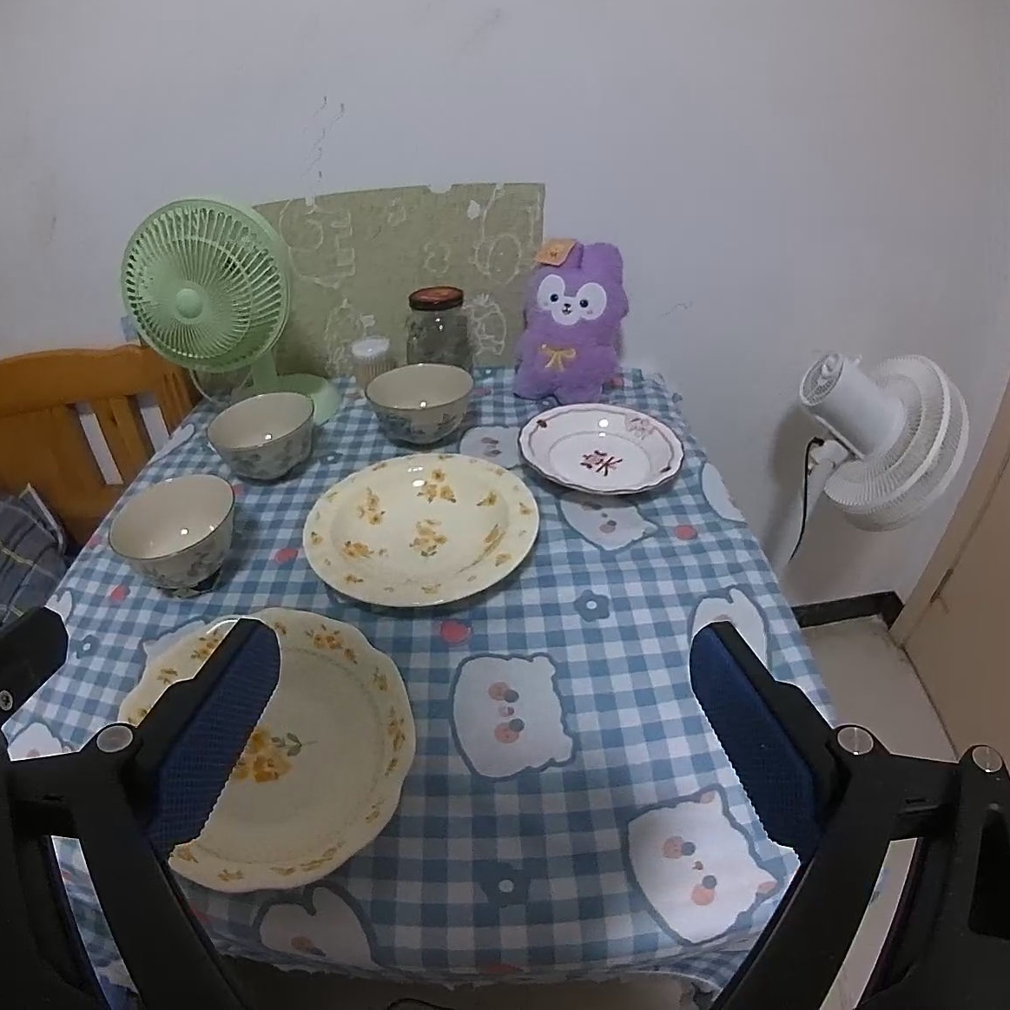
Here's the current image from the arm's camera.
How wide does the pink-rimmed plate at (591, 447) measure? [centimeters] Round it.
18 centimeters.
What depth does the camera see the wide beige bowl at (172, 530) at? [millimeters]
445 millimeters.
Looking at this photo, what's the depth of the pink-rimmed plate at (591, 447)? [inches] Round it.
23 inches.
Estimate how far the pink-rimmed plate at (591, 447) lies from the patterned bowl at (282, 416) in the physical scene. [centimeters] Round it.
36 centimeters.
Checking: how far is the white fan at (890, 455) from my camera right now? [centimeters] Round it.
61 centimeters.
